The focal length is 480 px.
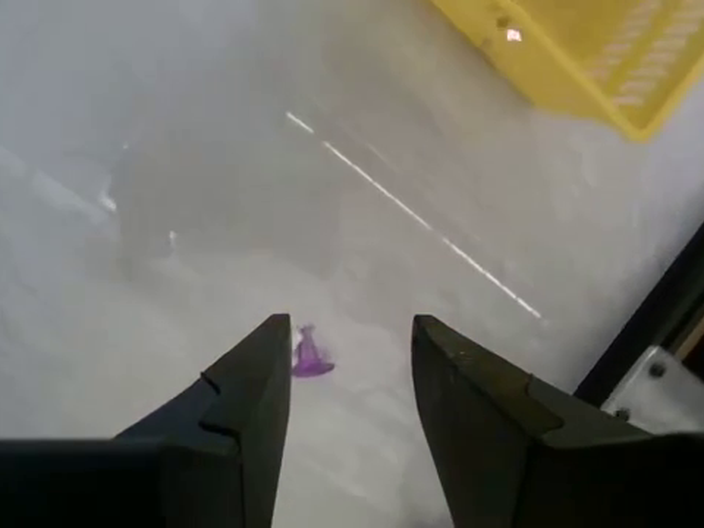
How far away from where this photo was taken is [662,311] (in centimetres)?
27.4

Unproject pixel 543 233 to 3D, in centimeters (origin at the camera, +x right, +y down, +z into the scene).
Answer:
(9.7, -1.5, 25.2)

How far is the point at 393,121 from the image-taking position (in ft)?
0.71

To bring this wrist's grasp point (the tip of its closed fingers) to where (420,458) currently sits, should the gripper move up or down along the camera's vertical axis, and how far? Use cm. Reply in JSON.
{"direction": "down", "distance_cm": 8.7}

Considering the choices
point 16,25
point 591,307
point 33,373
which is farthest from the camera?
point 591,307

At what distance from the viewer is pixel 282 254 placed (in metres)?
0.22

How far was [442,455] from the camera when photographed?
9.1 centimetres

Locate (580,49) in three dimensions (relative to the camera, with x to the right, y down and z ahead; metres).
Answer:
(0.106, -0.101, 0.231)

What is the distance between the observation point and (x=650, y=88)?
0.20 m

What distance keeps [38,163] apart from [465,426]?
18.7cm

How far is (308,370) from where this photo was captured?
23.4 cm

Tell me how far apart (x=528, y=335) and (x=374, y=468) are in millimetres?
109

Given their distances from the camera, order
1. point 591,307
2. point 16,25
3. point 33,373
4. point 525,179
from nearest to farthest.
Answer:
1. point 16,25
2. point 33,373
3. point 525,179
4. point 591,307

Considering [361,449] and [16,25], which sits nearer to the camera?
[16,25]

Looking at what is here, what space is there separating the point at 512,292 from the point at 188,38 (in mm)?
194

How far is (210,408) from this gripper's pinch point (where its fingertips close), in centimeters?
5.1

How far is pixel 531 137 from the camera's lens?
23.8cm

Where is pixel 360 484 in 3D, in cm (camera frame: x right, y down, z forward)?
(0.4, 11.8, 25.8)

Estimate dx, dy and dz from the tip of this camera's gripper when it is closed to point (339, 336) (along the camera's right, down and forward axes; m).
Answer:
(-0.009, 0.017, 0.125)

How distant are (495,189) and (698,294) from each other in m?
0.13

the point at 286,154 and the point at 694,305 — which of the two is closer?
the point at 286,154

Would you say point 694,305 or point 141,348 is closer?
point 141,348

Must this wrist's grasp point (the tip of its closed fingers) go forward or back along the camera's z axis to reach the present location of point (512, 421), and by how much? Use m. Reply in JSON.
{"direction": "back", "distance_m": 0.043}

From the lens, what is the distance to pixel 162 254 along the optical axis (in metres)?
0.20

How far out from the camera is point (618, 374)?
0.27 m

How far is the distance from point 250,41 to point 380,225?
9.8 centimetres
